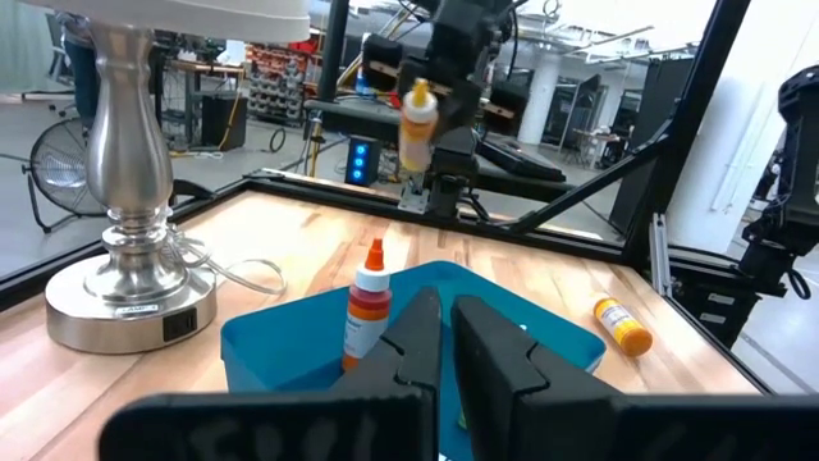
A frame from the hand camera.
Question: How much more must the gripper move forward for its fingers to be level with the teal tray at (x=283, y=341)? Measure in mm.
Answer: Roughly 190 millimeters.

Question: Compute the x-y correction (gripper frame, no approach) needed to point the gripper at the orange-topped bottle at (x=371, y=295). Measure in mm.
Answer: You'd move 43 millimeters left and 97 millimeters down.

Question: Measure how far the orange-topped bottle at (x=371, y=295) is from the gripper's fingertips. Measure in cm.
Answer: The gap is 22 centimeters.

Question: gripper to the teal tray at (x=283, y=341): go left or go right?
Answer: Left, judging by the image.

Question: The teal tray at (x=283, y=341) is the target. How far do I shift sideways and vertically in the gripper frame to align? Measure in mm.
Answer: Move the gripper 117 millimeters left and 141 millimeters down.

